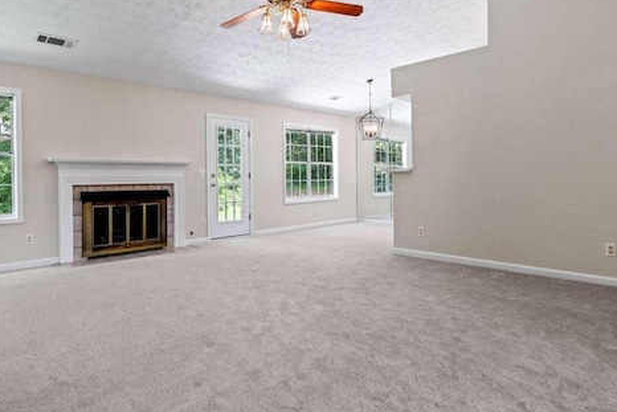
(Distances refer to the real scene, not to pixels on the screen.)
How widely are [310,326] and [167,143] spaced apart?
13.9 ft

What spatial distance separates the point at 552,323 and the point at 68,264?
521 cm

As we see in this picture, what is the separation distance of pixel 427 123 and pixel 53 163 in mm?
4846

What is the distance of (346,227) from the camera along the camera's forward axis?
8338mm

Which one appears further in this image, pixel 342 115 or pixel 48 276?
pixel 342 115

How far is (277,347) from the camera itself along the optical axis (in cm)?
252

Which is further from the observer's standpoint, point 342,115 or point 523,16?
point 342,115

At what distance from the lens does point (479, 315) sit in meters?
3.10

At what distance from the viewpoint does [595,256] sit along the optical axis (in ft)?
13.1

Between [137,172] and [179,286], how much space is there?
2.41 metres

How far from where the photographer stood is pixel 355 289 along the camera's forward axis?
3804 millimetres

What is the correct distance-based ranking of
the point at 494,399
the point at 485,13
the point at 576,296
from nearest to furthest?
1. the point at 494,399
2. the point at 576,296
3. the point at 485,13

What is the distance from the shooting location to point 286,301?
3438mm

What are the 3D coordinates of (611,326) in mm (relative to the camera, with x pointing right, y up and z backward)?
(2123, -837, -2906)

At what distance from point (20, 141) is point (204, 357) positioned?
3.98 m

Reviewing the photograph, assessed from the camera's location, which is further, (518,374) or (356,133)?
(356,133)

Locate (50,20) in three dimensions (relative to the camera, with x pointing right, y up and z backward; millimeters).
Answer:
(-2686, 1932, -3800)

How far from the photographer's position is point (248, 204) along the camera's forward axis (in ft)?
23.5

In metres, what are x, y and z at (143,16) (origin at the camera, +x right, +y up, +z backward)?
(-1.84, 2.11, -4.10)

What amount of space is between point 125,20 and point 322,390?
419 centimetres

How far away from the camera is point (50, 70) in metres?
4.73

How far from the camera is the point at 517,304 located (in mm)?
3389

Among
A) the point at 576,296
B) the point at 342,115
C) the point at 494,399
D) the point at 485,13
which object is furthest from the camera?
the point at 342,115
